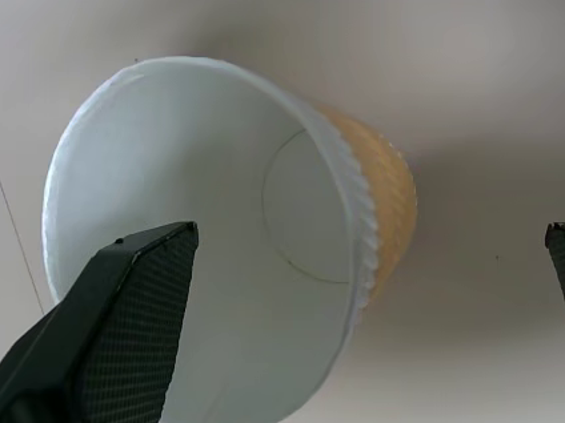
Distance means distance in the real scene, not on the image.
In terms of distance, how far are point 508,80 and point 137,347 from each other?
129 mm

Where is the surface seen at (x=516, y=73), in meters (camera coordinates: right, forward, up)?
(0.069, 0.150, 0.041)

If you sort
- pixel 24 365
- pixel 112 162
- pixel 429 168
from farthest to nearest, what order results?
pixel 429 168, pixel 112 162, pixel 24 365

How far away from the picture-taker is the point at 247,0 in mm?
185

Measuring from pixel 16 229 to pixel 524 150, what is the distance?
0.233 metres

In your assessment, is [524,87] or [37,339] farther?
[524,87]

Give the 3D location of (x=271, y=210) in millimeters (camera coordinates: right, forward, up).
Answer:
(-4, 177, 0)

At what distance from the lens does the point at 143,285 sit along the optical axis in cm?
7.6

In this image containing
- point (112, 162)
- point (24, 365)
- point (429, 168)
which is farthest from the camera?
point (429, 168)

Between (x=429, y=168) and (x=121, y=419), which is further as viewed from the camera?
(x=429, y=168)

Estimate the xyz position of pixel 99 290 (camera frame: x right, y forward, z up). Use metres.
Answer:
(-0.023, 0.070, -0.010)

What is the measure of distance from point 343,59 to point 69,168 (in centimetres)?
9.6

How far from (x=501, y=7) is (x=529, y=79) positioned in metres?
0.023

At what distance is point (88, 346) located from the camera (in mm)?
62

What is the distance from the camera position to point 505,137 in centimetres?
15.3

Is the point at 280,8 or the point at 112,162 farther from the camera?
the point at 280,8

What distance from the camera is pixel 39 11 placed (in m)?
0.234

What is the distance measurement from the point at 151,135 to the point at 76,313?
68mm

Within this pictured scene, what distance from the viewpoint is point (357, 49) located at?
0.170m

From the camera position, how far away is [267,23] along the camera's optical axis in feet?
0.601

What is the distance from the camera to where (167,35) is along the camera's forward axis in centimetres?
20.3

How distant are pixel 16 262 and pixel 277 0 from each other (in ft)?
0.610

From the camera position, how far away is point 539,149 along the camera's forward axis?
14.9cm
